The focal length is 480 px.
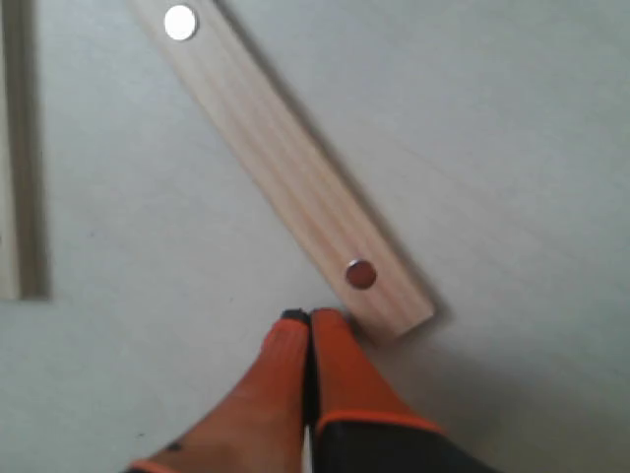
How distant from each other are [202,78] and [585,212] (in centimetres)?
9.7

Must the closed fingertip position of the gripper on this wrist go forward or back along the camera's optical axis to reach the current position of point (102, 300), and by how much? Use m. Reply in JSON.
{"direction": "forward", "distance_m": 0.022}

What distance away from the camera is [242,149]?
0.12 meters

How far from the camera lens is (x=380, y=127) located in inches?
4.63

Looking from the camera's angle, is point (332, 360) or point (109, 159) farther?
point (109, 159)

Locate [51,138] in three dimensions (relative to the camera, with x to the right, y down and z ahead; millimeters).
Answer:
(-74, -22, 138)

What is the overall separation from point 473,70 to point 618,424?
0.302 feet

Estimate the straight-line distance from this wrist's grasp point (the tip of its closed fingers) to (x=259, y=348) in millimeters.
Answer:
21

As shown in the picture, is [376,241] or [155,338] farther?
[155,338]

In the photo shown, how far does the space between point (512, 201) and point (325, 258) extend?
4.7cm

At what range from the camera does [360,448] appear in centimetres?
6.4

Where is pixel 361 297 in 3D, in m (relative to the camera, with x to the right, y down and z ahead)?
(0.012, 0.020, 0.122)

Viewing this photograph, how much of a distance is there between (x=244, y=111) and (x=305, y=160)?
2.0 centimetres

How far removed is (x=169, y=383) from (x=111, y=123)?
0.248 feet

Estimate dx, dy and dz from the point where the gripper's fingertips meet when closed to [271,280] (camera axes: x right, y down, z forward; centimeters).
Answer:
(-1.1, -1.5, 1.0)

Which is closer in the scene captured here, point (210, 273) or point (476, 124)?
point (476, 124)

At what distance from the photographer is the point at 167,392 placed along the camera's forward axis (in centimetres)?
14.2

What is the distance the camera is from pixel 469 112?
114 mm

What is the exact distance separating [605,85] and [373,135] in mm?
51

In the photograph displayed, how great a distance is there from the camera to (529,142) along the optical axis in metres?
0.11

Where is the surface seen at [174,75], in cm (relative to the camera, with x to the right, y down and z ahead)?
(-3.6, -3.7, 12.8)

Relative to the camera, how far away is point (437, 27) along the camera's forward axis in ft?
0.37

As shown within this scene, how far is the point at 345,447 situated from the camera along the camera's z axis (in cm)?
6.4

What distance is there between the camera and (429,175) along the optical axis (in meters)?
0.12

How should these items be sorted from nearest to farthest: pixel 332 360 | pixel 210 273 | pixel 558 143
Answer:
pixel 332 360 → pixel 558 143 → pixel 210 273

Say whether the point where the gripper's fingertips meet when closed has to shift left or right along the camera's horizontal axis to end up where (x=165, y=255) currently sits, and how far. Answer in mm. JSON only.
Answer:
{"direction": "left", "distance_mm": 41}

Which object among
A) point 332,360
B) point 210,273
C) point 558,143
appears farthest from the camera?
point 210,273
